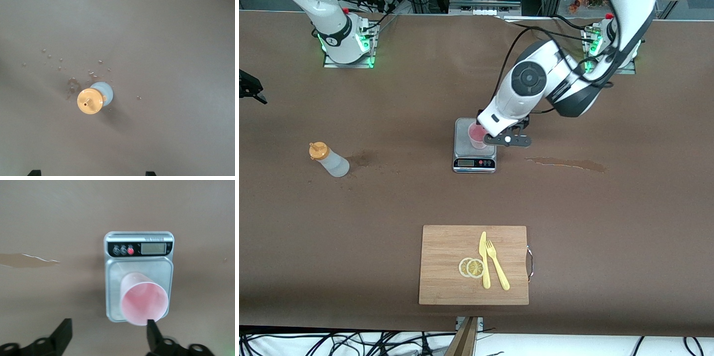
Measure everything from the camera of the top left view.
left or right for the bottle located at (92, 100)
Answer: left
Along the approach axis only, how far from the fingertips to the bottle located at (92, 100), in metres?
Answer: 0.199m
